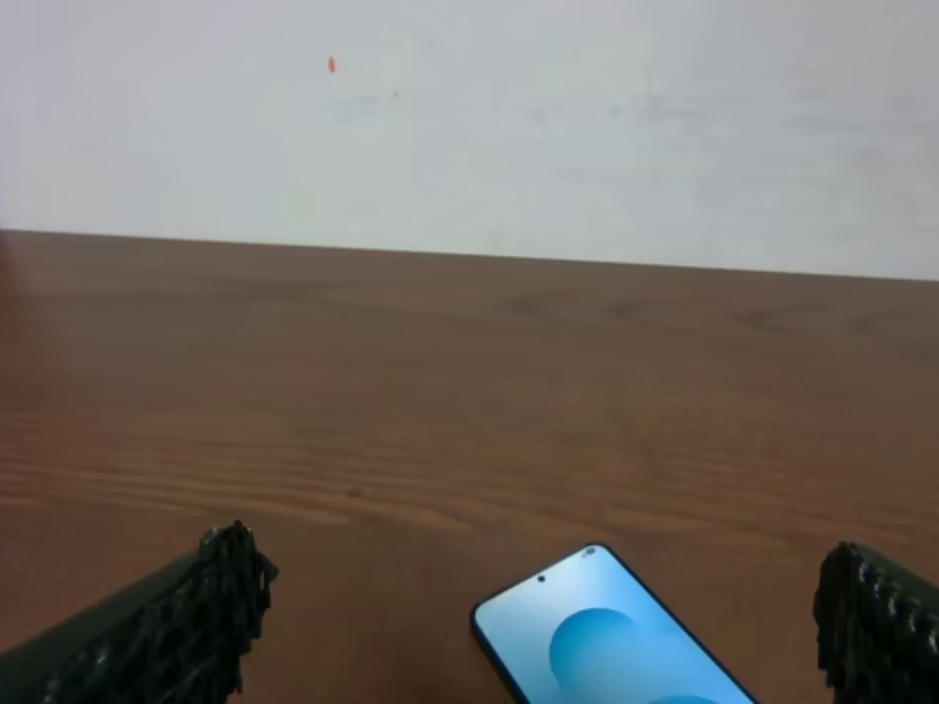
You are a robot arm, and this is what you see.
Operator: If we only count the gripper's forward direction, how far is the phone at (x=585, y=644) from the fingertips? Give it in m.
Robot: The phone at (x=585, y=644): 0.109 m.
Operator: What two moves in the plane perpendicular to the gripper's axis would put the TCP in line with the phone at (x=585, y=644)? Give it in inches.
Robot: Move 0.7 in to the right and 5.8 in down.
